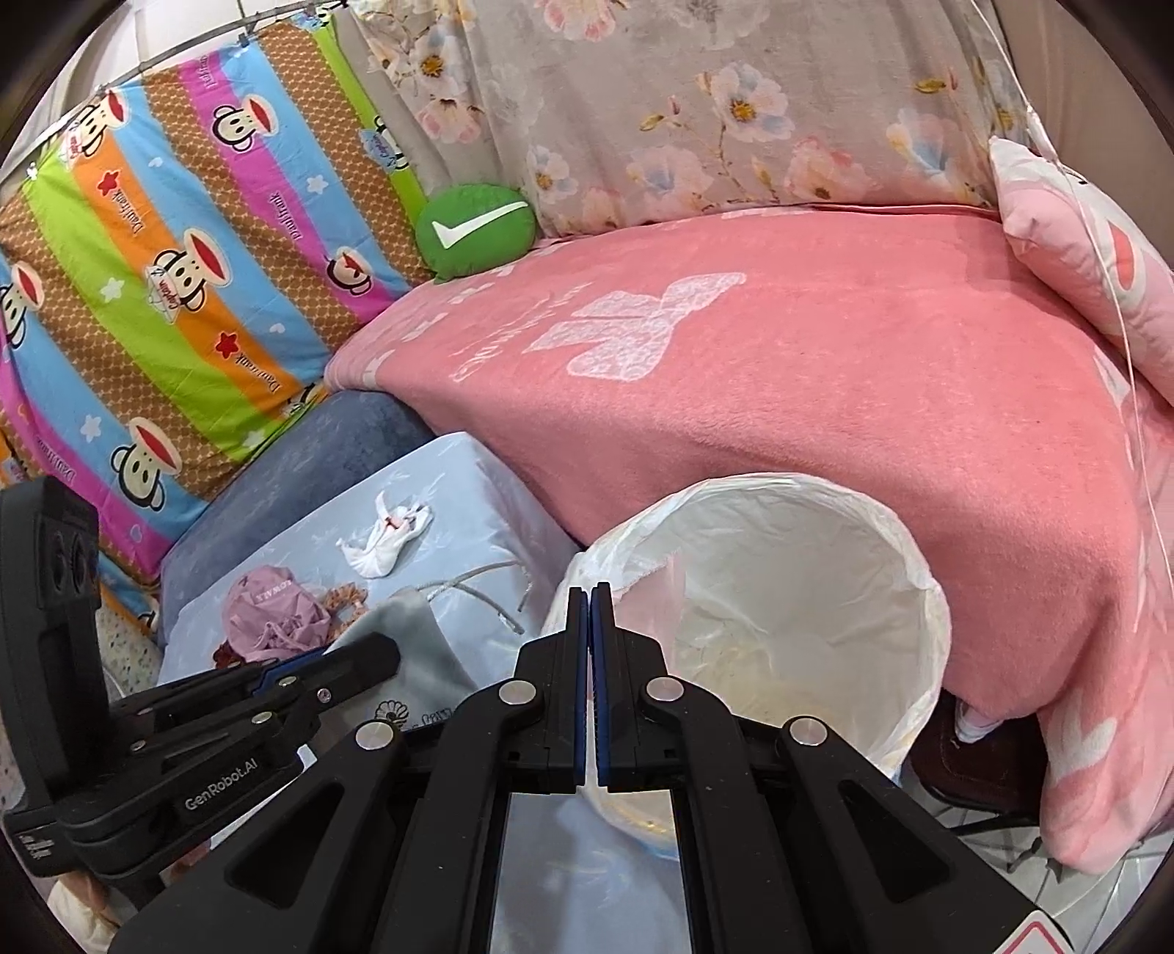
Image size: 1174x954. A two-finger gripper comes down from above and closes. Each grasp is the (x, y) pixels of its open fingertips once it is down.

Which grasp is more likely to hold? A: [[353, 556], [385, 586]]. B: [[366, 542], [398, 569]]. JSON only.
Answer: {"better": "B", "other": "slips"}

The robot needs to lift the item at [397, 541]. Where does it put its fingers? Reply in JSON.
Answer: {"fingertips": [[365, 542], [404, 565]]}

